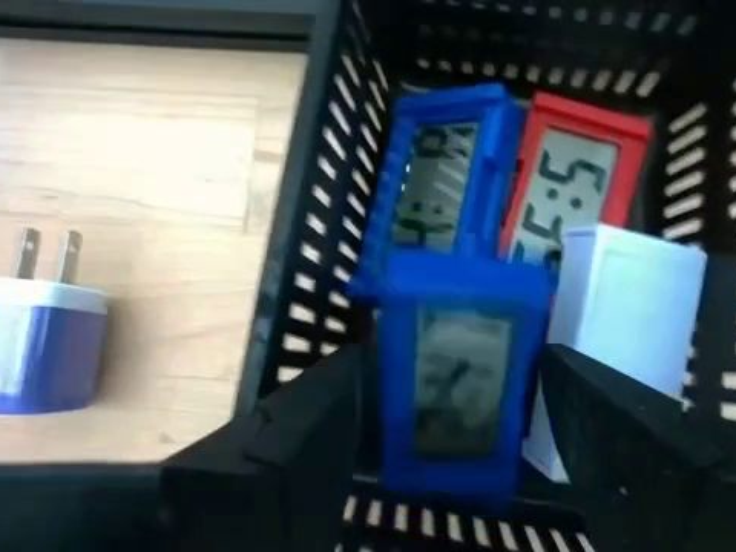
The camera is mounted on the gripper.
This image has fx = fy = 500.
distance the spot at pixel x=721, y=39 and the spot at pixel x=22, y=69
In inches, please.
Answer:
9.1 in.
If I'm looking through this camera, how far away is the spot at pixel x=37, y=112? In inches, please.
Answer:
7.3 in.
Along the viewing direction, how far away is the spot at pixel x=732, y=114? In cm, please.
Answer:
12.9 cm.
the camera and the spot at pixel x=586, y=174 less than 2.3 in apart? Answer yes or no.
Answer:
No.
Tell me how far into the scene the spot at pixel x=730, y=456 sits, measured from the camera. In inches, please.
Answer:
2.2 in.
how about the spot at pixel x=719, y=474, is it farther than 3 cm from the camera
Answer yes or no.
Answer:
Yes.
